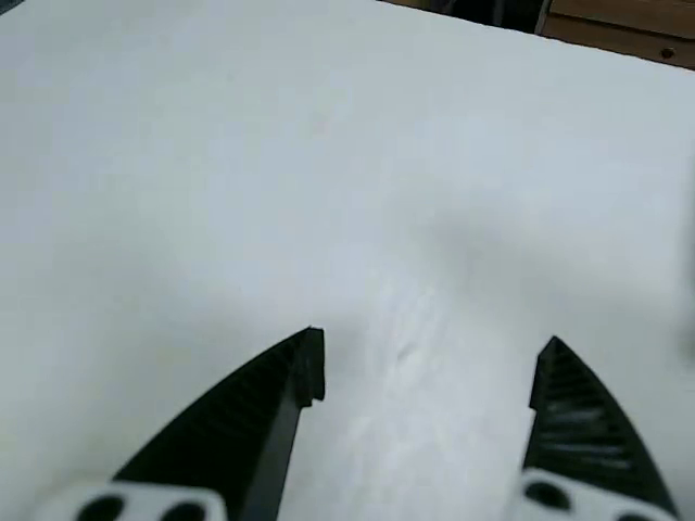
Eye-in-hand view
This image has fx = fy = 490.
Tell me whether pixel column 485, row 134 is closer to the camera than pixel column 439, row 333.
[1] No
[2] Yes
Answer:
1
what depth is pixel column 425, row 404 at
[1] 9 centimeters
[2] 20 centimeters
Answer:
2
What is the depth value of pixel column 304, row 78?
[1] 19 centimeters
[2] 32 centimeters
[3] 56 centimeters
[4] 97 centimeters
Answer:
2
